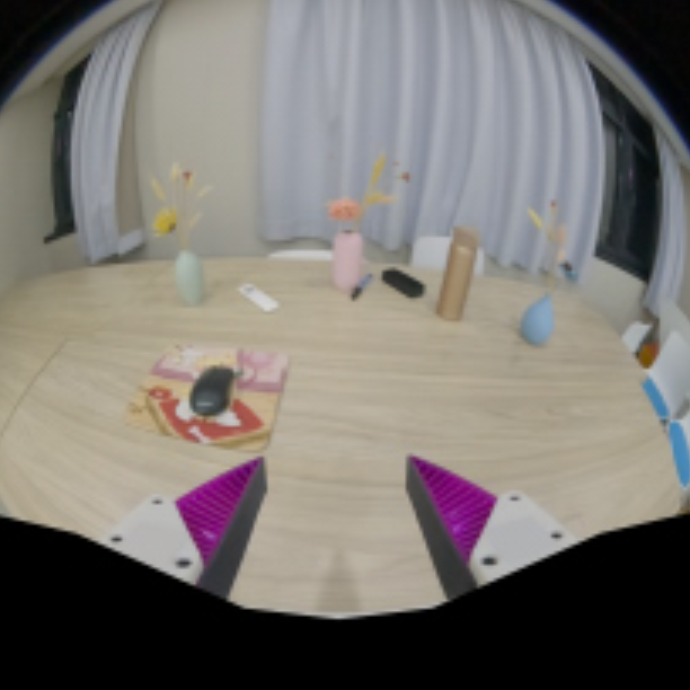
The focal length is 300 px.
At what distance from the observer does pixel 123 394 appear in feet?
1.323

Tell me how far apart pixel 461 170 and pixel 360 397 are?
113.3 cm

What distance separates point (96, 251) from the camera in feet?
3.367

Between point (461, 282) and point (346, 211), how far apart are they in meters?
0.291

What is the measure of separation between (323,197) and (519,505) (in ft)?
4.107

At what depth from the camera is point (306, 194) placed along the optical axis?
112.4 centimetres

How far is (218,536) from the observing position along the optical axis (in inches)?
3.02

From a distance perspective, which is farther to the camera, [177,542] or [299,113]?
[299,113]

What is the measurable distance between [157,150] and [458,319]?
1.491 meters

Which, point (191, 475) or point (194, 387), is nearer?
point (191, 475)

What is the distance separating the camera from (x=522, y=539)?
64 millimetres

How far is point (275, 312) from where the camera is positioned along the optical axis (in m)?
0.637

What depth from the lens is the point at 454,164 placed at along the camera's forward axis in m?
1.029

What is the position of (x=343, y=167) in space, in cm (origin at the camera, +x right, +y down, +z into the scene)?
(-0.3, -66.1, 96.0)

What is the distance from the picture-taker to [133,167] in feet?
3.124

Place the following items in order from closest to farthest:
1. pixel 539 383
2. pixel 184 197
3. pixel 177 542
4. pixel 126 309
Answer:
pixel 177 542 < pixel 539 383 < pixel 126 309 < pixel 184 197

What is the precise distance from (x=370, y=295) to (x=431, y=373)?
29.3 cm

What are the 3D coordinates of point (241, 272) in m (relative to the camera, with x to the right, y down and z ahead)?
(-0.299, -0.213, 0.810)

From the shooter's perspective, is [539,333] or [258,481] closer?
[258,481]

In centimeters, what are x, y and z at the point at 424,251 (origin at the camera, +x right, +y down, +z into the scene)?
(34.4, -40.2, 120.5)

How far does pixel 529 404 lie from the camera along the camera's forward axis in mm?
457

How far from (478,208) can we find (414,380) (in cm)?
102.9

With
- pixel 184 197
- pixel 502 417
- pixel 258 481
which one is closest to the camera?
pixel 258 481
